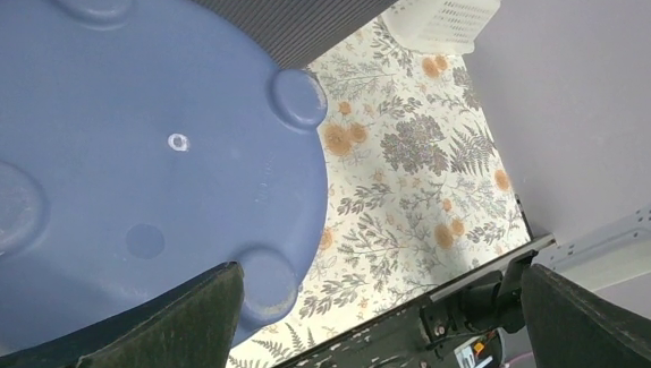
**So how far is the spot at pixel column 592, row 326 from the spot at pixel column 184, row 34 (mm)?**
231 mm

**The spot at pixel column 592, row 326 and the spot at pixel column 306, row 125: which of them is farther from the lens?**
the spot at pixel column 306, row 125

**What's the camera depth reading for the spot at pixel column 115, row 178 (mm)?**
216 mm

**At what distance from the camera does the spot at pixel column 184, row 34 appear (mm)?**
258 mm

